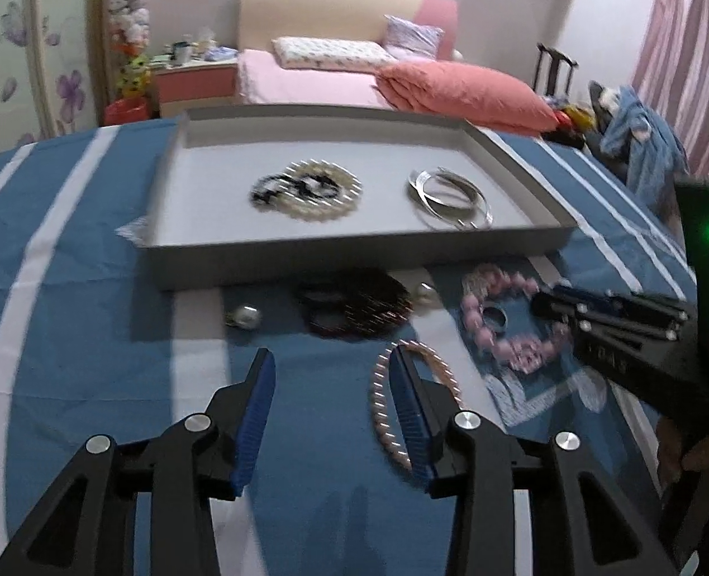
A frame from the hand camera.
**Question:** What's the 3D distance pixel x=486, y=214 to pixel x=74, y=193?
(A) 0.36m
(B) 0.25m
**Answer:** A

**Question:** What's the 3D distance pixel x=564, y=78 to pixel x=553, y=18?
(A) 0.65m
(B) 0.33m
(C) 0.92m
(D) 0.46m
**Answer:** A

**Question:** What's the 3D distance pixel x=114, y=275 to pixel x=542, y=251?
(A) 0.32m
(B) 0.16m
**Answer:** A

